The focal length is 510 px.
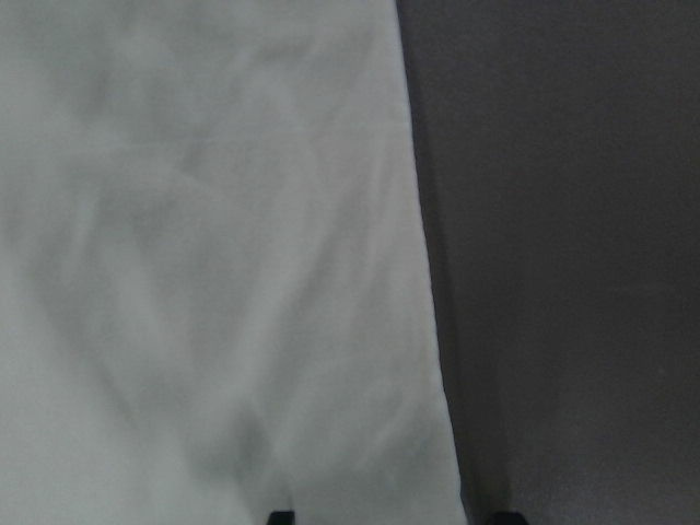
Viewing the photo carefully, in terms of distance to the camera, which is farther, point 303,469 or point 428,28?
point 303,469

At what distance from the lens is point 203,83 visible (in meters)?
0.128

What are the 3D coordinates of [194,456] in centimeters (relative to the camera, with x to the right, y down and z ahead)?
(-4.6, 5.7, 14.7)

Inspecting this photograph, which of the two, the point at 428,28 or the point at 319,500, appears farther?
the point at 319,500

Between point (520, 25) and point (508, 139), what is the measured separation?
2.8cm

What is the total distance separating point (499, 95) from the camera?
0.128m

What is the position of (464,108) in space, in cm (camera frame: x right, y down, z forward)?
(2.9, -3.9, 12.9)

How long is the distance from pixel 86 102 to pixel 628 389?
0.165 m

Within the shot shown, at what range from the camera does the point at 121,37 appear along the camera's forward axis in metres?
0.127

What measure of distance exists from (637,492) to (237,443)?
11.7cm

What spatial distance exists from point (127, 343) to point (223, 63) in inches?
3.15

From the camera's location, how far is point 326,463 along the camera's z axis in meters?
0.147

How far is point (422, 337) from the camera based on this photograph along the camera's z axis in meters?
0.140

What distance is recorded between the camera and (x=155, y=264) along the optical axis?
0.137 metres

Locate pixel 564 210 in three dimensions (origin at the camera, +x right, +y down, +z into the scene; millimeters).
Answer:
(56, -13, 133)

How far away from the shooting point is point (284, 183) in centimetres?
13.2

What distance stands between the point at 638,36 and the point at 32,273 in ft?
0.558

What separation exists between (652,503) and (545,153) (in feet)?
0.351

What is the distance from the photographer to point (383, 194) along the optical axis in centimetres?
13.2

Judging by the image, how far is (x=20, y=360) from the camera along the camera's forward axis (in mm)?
143
